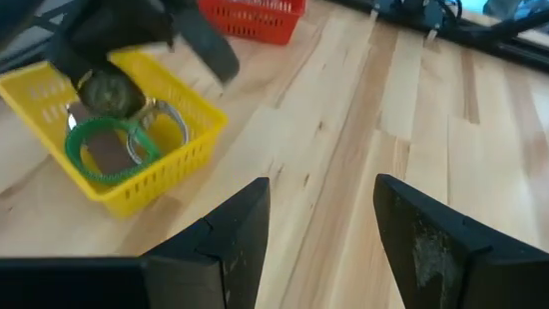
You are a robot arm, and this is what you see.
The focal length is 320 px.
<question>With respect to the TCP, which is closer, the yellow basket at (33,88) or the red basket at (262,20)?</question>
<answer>The yellow basket</answer>
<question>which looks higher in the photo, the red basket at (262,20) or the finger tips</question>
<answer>The red basket at (262,20)</answer>
